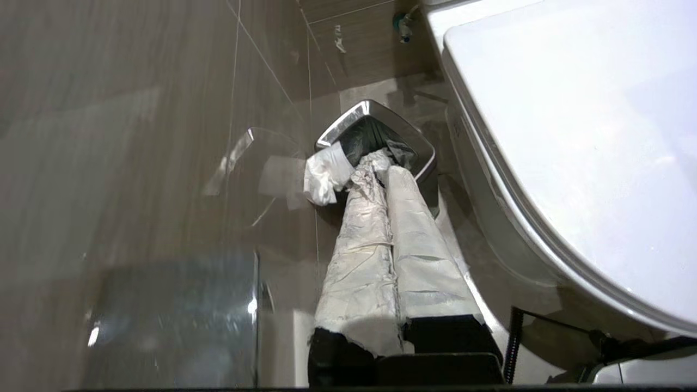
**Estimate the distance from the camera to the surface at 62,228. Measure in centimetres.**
Depth: 20.5 cm.

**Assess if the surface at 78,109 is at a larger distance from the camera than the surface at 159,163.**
no

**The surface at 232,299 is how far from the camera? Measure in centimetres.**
Close to 20.7 cm.

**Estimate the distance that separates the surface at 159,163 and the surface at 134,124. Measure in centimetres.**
Roughly 3.6 cm.

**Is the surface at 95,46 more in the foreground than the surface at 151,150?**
yes

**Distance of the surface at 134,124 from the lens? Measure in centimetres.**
27.3 cm, roughly.

